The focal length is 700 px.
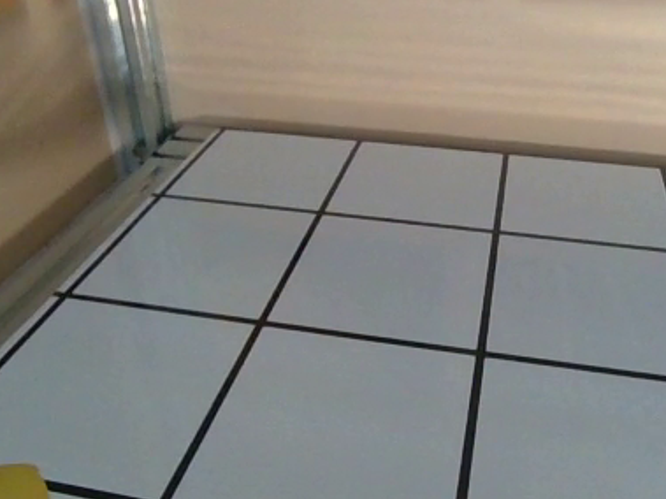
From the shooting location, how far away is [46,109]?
1.505ft

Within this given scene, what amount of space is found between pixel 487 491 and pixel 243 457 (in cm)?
8.8

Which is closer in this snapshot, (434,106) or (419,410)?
(419,410)

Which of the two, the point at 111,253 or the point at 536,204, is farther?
the point at 536,204

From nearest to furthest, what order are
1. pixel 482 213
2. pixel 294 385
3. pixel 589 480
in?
pixel 589 480, pixel 294 385, pixel 482 213

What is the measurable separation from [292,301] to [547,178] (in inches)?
7.51

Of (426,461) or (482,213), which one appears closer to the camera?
(426,461)

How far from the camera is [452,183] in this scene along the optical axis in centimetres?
42.2

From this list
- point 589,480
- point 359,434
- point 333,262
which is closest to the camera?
point 589,480

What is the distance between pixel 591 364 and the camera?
0.29 m

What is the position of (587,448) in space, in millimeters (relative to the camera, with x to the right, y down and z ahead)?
(94, 74, 250)

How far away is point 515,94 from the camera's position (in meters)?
0.47

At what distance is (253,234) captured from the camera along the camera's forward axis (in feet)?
1.25

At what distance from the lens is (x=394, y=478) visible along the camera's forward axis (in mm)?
244

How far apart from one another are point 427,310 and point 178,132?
288 mm

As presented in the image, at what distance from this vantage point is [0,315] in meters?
0.34

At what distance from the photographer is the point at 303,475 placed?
9.73 inches

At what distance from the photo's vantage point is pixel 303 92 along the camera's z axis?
50.7 centimetres

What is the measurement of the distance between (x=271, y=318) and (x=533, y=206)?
0.565 ft

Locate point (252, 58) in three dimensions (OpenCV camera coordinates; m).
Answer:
(-0.058, -0.137, 0.505)

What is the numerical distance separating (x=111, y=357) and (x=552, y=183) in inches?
10.61

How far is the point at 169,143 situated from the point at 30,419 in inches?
10.94

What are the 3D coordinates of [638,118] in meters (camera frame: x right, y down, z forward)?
(0.204, -0.087, 0.450)
